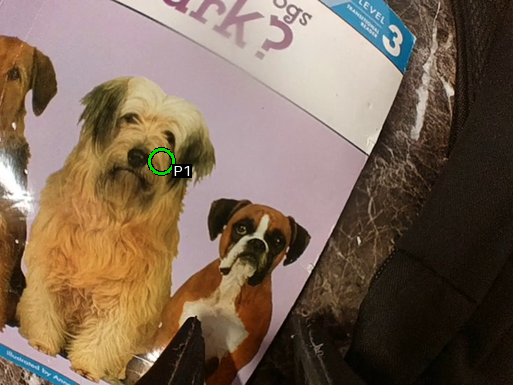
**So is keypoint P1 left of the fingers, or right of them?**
left

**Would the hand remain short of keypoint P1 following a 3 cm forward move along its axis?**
no

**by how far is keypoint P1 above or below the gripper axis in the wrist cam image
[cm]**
6.0 up

